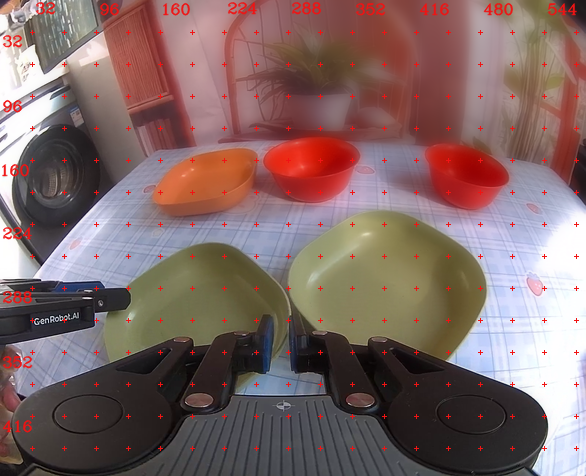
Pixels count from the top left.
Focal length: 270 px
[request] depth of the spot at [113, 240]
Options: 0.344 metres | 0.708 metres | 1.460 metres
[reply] 0.344 metres
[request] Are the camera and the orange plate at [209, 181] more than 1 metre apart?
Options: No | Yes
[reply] No
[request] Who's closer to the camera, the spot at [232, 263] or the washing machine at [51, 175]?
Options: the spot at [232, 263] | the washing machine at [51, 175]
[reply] the spot at [232, 263]
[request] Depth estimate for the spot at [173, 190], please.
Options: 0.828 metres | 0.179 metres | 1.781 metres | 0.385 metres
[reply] 0.385 metres
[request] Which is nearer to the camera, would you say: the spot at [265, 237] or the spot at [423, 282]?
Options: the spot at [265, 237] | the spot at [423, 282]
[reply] the spot at [423, 282]
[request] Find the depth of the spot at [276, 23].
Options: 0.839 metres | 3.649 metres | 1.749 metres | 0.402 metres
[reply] 0.402 metres
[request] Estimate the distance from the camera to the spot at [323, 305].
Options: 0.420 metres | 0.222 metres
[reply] 0.222 metres
